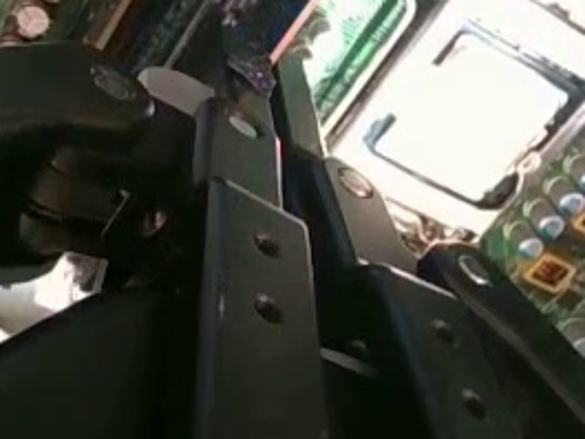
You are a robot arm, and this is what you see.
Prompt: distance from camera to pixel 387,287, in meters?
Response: 0.100 m

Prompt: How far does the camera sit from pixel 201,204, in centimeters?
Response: 9.8 cm

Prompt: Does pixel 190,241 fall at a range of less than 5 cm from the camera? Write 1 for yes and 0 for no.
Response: 0

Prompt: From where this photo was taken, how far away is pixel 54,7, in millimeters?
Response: 163 mm

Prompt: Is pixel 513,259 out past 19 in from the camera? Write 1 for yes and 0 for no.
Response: 0

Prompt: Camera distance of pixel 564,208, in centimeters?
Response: 21.4 cm

